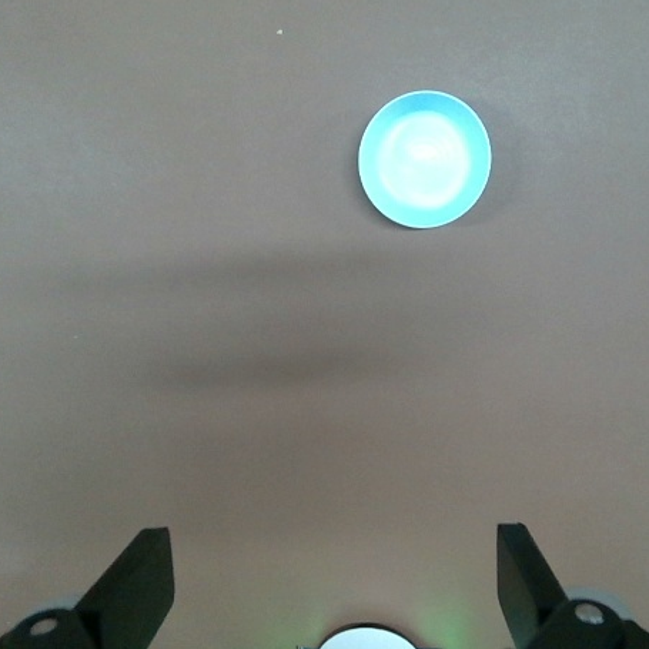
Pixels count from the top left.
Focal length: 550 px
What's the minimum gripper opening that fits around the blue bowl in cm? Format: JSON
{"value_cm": 12.4}

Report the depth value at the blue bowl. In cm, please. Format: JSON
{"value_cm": 53.6}

